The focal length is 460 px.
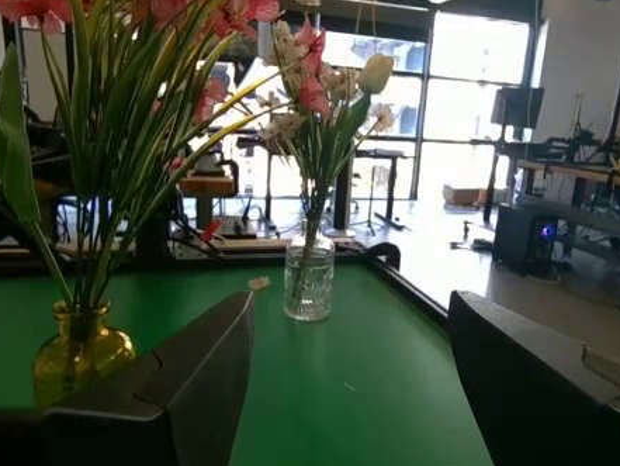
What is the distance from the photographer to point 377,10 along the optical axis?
4.954m

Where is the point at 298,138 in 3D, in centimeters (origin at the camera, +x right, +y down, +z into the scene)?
(-1.3, -11.6, 56.5)

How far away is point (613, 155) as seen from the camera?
3.530 m

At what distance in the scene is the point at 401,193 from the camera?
535.1 cm

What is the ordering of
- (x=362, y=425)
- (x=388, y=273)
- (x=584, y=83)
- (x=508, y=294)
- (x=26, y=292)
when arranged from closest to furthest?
1. (x=362, y=425)
2. (x=26, y=292)
3. (x=388, y=273)
4. (x=508, y=294)
5. (x=584, y=83)

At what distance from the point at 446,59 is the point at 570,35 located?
125.7cm

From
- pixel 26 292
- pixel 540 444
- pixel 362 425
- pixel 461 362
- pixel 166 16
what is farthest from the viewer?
pixel 26 292

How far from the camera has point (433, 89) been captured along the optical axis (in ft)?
16.843

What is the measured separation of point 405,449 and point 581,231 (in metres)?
3.703

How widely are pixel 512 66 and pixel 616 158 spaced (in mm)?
2104

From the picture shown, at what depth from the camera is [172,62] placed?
28.6cm

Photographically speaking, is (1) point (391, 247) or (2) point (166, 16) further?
(1) point (391, 247)

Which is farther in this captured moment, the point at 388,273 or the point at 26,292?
the point at 388,273

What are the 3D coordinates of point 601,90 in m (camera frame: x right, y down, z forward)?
(2.949, -1.438, 4.530)

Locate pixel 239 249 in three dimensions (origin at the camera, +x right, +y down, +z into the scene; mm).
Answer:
(-125, 30, 823)

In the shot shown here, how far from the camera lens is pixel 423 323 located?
1.964ft

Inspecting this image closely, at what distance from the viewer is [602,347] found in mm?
2382

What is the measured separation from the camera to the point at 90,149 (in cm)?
27.1

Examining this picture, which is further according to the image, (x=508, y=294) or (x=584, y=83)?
(x=584, y=83)

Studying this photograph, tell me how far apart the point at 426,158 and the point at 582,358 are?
17.830ft

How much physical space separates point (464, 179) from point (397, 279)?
195.22 inches

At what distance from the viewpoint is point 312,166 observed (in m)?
0.566

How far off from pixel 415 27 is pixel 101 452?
219.83 inches
